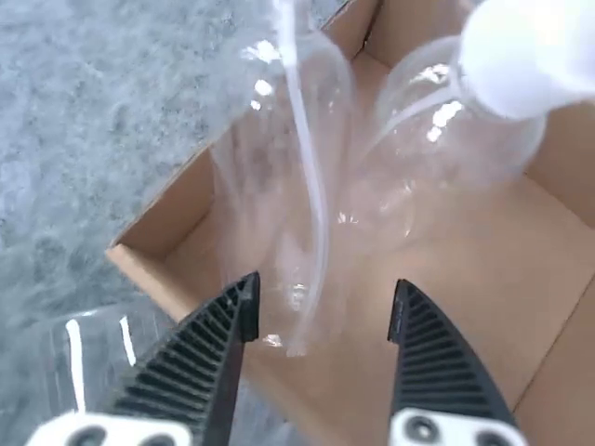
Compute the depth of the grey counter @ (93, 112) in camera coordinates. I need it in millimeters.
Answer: Approx. 178 mm
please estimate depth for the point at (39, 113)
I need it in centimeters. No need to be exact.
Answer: Approx. 17 cm
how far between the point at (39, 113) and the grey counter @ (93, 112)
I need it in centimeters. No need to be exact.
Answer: Approx. 2 cm
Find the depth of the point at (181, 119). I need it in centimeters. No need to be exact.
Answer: Approx. 18 cm
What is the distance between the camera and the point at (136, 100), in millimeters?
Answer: Approx. 183 mm
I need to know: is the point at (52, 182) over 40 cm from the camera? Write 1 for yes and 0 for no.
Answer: 0
